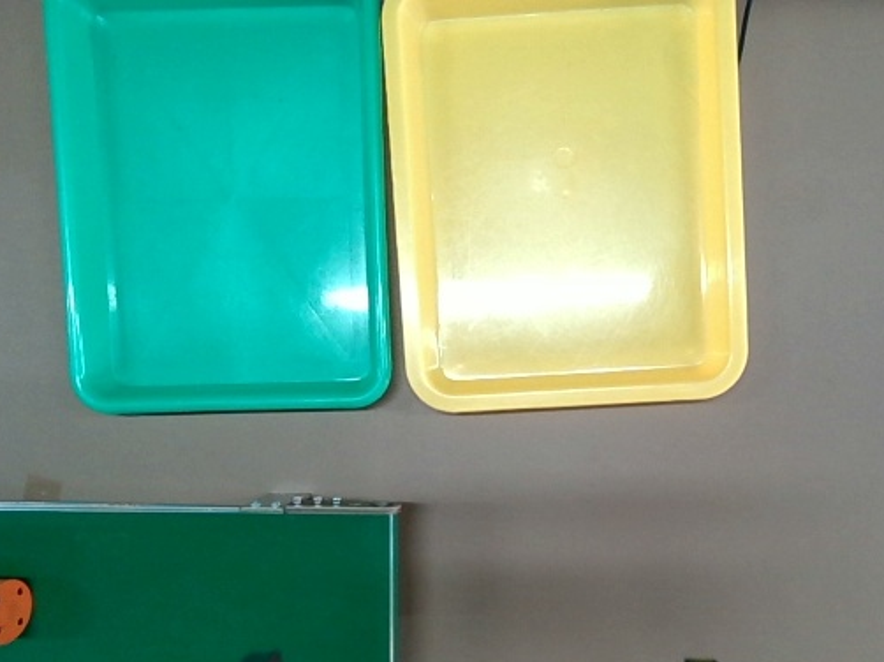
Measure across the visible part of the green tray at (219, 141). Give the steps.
Physical span ~ 25.0 cm
Edge pixels: (61, 208), (385, 198)
Span in the image = sqrt((385 - 61)**2 + (208 - 198)**2) = 324 px
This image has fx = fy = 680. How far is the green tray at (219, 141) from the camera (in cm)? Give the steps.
Distance from the camera = focal length * physical span / span in the image = 680 * 25.0 / 324 = 52.5 cm
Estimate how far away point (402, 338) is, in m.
0.55
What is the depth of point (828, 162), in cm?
54.1
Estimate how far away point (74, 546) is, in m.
0.49
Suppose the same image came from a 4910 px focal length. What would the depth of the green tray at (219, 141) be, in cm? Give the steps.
Distance from the camera = focal length * physical span / span in the image = 4910 * 25.0 / 324 = 378.9 cm
